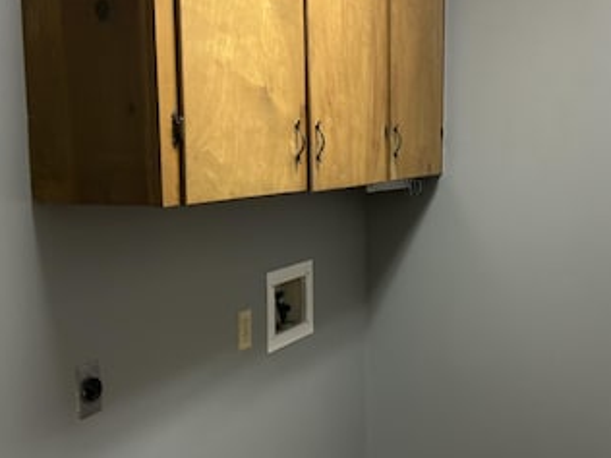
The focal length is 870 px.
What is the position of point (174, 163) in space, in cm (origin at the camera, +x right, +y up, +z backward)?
(-23, 12, -164)

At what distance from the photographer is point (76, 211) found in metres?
1.84

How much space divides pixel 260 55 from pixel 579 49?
135cm

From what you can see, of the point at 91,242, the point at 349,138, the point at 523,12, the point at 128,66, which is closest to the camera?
the point at 128,66

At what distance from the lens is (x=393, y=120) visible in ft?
8.38

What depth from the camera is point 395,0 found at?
2535 mm

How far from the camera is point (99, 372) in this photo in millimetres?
1940

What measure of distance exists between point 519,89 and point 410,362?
3.45 ft

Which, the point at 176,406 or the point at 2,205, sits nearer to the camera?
the point at 2,205

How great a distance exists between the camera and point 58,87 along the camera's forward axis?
5.56ft

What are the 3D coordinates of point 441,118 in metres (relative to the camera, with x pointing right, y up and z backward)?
(0.47, 0.38, -2.96)

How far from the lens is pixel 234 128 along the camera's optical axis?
1.78 meters

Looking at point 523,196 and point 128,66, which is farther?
point 523,196

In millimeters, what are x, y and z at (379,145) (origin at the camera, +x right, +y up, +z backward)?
(212, 234, -2468)

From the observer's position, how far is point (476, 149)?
2.96 m

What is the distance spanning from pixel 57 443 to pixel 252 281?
80 cm

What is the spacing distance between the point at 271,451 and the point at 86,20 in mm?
1483

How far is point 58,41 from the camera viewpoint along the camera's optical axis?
5.51 ft

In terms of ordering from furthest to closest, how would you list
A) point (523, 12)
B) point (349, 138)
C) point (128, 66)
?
point (523, 12) → point (349, 138) → point (128, 66)

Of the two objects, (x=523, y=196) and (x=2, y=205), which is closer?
(x=2, y=205)

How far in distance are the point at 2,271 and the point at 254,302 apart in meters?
0.92

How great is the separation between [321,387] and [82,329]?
122 cm

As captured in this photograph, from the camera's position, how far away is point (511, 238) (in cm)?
294
